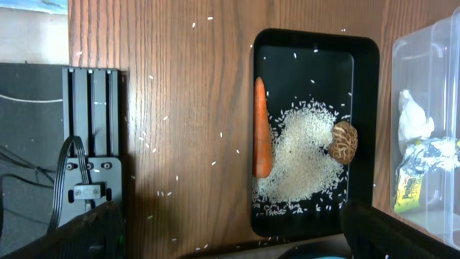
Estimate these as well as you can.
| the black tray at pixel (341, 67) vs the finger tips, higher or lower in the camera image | Higher. |
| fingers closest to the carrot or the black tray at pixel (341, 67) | The carrot. |
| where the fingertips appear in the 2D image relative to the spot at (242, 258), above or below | Above. |
